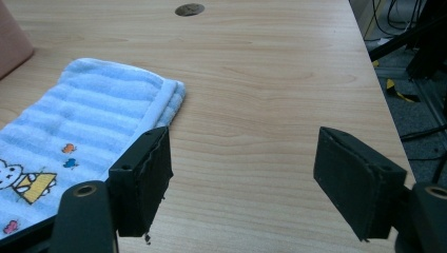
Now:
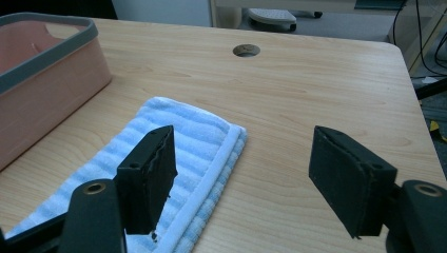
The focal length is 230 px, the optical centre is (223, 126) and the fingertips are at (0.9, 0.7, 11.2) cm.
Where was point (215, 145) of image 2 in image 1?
[146, 101]
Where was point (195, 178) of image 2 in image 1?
[122, 138]
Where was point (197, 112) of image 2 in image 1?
[126, 69]
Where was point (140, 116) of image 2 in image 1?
[62, 83]
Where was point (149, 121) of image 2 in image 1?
[71, 87]
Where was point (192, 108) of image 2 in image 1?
[119, 65]
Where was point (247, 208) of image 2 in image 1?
[185, 163]
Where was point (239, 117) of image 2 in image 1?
[179, 74]
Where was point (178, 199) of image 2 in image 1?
[103, 164]
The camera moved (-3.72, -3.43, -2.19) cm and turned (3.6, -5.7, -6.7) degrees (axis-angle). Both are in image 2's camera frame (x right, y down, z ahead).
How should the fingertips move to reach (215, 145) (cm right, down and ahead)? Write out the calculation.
In image 1: (146, 101)
Lens distortion: small
With the camera's turn undone = (146, 101) rotated by (-3.6, 5.7, 6.7) degrees = (173, 109)
Disparity in x = 173 - 215 = -42 px
Pixels from centre = 173 - 223 = -50 px
Depth = (focal length * move right - pixels from centre * move ahead) / disparity = (230 * (-3.72) - (-50) * (-2.19)) / (-42) = (-855.6 - 109.5) / (-42) = -965.1 / (-42) = 23.0 cm
Right of the camera = (x - centre x) * depth / focal length = (215 - 223) * 23.0 / 230 = -0.8 cm
Down from the camera = (y - centre y) * depth / focal length = (145 - 126) * 23.0 / 230 = 1.9 cm
Offset = (right, down, depth) - fingertips = (-0.8, 1.9, 23.0) - (0.9, 0.7, 11.2) = (-1.7, 1.2, 11.8) cm
Between the fingers? no
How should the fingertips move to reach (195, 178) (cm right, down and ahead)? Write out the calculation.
In image 1: (122, 138)
Lens distortion: small
With the camera's turn undone = (122, 138) rotated by (-3.6, 5.7, 6.7) degrees = (146, 142)
Disparity in x = 146 - 195 = -49 px
Pixels from centre = 146 - 223 = -77 px
Depth = (focal length * move right - pixels from centre * move ahead) / disparity = (230 * (-3.72) - (-77) * (-2.19)) / (-49) = (-855.6 - 168.63) / (-49) = -1024.23 / (-49) = 20.9 cm
Right of the camera = (x - centre x) * depth / focal length = (195 - 223) * 20.9 / 230 = -2.5 cm
Down from the camera = (y - centre y) * depth / focal length = (178 - 126) * 20.9 / 230 = 4.7 cm
Offset = (right, down, depth) - fingertips = (-2.5, 4.7, 20.9) - (0.9, 0.7, 11.2) = (-3.4, 4.0, 9.7) cm
Between the fingers? no
